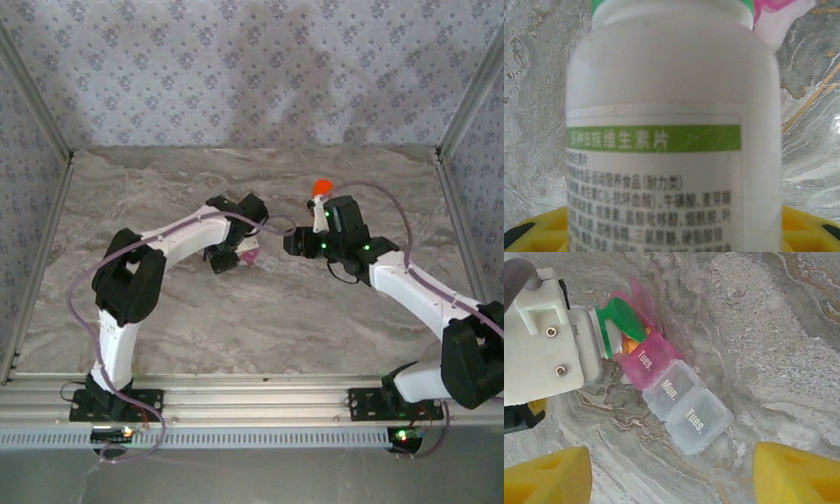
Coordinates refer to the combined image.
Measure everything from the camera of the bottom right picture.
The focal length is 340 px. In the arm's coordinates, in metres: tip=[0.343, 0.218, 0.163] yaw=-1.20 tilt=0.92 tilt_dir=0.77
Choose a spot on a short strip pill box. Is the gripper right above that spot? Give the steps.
Short strip pill box: pixel (689, 407)
Going straight down, the gripper lands at: (774, 461)
Error right in the picture ≈ -0.046 m
Error up in the picture ≈ 0.035 m
Picture right, in the arm's axes = (cos(yaw), sin(yaw)) = (cos(-1.20), sin(-1.20)) = (0.362, -0.932)
Picture up, in the arm's axes = (-sin(yaw), cos(yaw)) = (0.932, 0.362)
Move = error right × picture right + error up × picture up = -0.046 × (0.362, -0.932) + 0.035 × (0.932, 0.362) = (0.016, 0.056) m
Target = tip + move = (0.343, 0.218) + (0.016, 0.056) = (0.359, 0.274) m
Length of the move = √(0.016² + 0.056²) = 0.058 m
Lined up (within 0.02 m)? 0.058 ≥ 0.02, so no
